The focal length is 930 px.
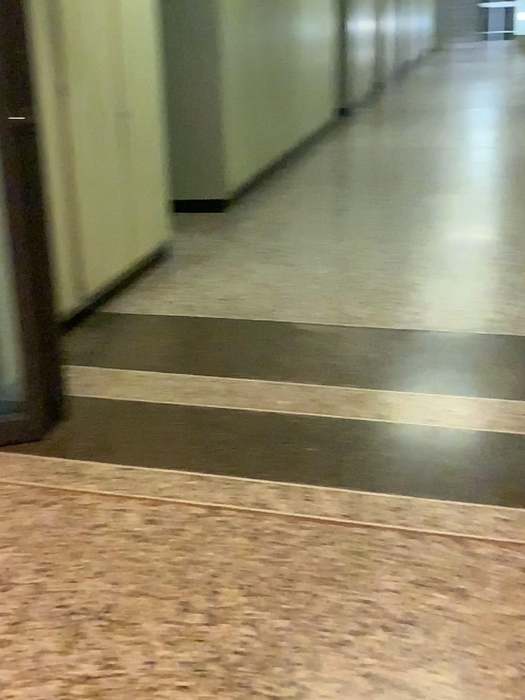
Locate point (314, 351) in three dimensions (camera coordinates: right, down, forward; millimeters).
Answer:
(222, 4, 4036)

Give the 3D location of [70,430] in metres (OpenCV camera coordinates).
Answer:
(-0.70, 0.29, 3.39)

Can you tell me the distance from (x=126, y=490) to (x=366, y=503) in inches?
29.5

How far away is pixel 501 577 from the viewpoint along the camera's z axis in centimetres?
250

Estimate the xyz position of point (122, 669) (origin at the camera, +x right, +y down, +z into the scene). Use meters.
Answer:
(-0.32, 0.73, 2.17)

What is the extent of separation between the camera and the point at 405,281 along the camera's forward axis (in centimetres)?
488

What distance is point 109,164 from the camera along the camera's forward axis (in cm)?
486

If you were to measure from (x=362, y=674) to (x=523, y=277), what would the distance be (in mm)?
3037

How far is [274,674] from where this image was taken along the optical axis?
216 centimetres

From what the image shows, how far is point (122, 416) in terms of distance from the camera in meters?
3.48

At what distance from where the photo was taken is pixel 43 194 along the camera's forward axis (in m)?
4.29

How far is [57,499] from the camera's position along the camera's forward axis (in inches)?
115

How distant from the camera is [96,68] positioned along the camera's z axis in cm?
459

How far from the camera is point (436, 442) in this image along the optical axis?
3.20 meters
